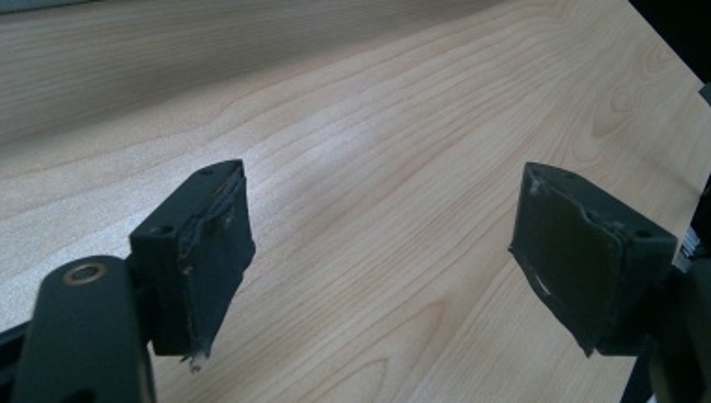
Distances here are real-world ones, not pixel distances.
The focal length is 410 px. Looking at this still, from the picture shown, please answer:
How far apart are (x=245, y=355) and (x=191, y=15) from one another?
156 millimetres

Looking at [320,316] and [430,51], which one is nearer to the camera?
[320,316]

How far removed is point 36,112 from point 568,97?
33.4cm

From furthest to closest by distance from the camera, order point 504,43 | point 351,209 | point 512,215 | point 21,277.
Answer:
point 504,43, point 512,215, point 351,209, point 21,277

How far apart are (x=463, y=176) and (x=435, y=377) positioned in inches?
4.24

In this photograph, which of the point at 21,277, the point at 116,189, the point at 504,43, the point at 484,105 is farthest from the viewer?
the point at 504,43

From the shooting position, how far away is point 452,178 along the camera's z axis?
22.1 cm

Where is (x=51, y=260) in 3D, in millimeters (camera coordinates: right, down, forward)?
(-96, 19, 128)

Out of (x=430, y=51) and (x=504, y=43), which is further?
(x=504, y=43)

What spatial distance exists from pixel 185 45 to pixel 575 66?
31.6 cm

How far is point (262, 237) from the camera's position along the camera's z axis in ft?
0.527

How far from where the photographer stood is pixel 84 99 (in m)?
0.153

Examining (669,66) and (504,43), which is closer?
(504,43)

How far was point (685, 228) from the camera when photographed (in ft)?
1.026

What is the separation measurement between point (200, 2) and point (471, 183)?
0.168 metres

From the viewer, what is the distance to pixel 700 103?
444 mm

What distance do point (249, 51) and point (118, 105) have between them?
67 mm

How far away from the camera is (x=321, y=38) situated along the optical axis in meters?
0.224

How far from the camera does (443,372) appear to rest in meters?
0.170

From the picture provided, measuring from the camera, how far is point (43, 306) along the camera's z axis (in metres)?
0.062

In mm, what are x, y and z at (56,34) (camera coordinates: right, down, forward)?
(-118, -66, 159)

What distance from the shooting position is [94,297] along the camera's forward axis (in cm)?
6.4

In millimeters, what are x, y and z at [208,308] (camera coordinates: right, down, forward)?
(-30, 22, 82)
